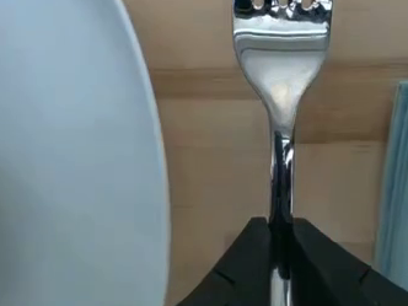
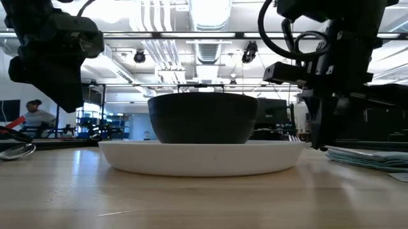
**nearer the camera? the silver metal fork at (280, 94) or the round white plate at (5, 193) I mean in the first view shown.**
The silver metal fork is closer to the camera.

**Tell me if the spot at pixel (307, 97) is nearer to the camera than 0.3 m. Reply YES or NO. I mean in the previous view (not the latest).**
YES.

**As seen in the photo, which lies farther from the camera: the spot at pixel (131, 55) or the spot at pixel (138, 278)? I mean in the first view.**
the spot at pixel (138, 278)

